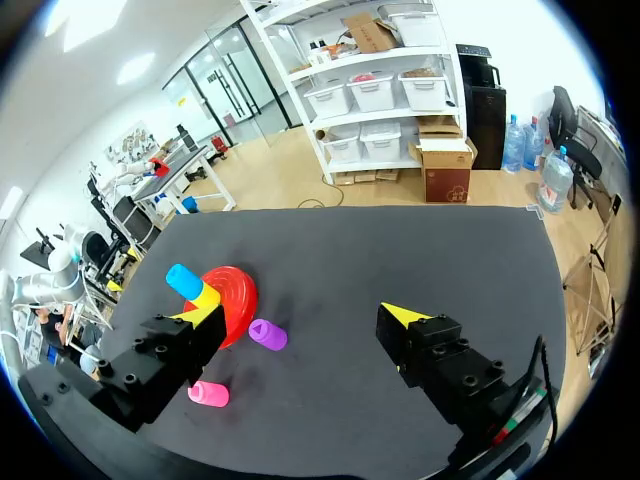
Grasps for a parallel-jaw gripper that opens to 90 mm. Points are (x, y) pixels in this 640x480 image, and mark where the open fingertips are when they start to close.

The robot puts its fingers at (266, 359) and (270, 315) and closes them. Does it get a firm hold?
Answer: Yes

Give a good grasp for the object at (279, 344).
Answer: [[262, 352], [279, 320]]

